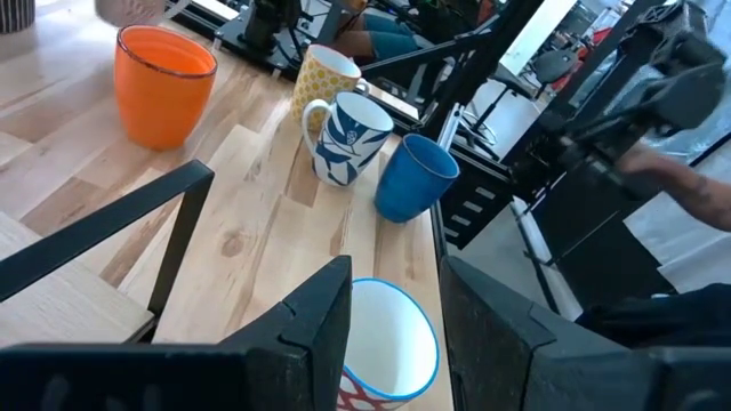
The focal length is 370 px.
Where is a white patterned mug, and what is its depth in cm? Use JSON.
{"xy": [359, 123], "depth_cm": 44.5}
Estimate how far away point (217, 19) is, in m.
0.68
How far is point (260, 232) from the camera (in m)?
0.40
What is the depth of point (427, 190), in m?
0.47
